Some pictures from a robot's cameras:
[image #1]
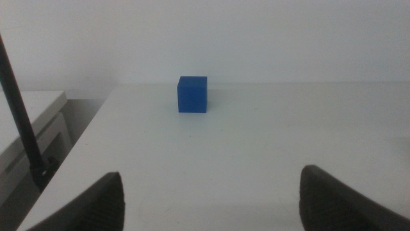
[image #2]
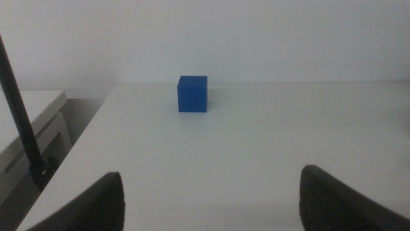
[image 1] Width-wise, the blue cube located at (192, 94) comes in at 2.1 inches.
